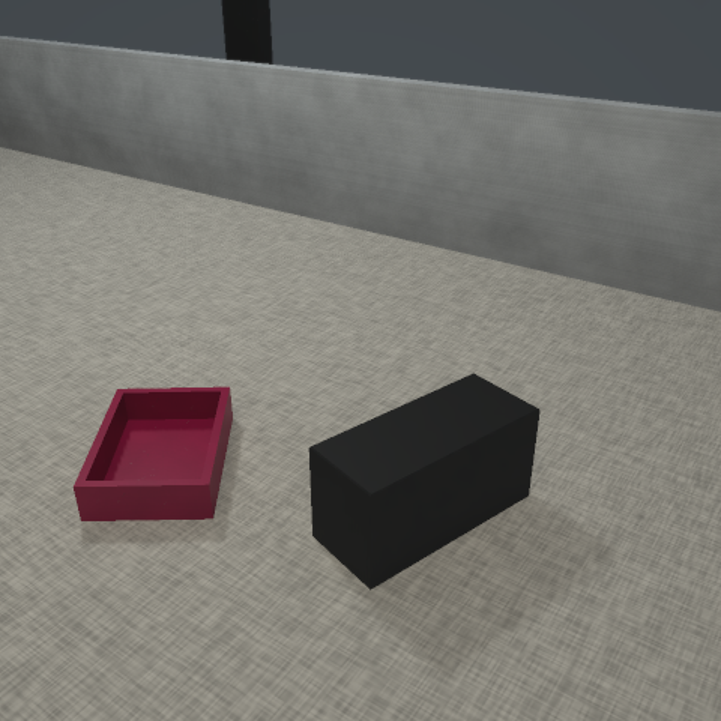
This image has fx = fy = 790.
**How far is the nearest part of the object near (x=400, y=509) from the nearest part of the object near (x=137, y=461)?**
Approximately 5.8 cm.

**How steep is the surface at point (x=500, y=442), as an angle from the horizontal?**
Approximately 90 degrees.

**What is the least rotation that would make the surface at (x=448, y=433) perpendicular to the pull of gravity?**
Approximately 0 degrees.

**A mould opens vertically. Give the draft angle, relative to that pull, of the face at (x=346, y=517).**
Approximately 0 degrees.

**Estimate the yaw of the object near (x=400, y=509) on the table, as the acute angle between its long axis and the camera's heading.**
Approximately 51 degrees.

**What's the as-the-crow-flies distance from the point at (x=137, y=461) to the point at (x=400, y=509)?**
Approximately 18.3 cm.

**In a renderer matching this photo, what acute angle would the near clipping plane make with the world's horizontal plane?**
Approximately 60 degrees.

